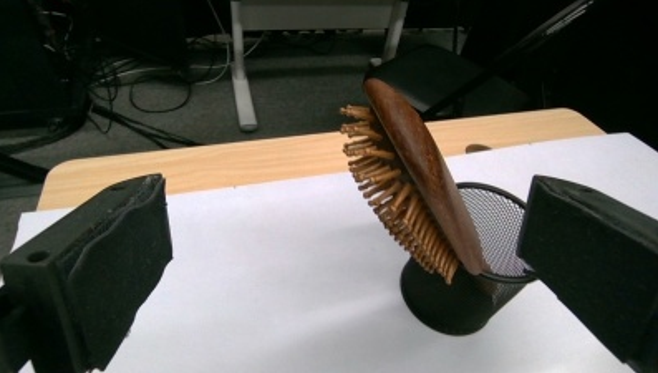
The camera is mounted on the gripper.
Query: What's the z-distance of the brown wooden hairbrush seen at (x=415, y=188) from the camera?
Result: about 158 mm
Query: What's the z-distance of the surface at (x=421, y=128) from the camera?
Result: about 153 mm
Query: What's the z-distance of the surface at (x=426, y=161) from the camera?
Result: about 143 mm
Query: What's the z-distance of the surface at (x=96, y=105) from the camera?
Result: about 1438 mm
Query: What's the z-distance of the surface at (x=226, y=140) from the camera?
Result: about 1432 mm
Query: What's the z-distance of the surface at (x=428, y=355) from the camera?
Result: about 290 mm
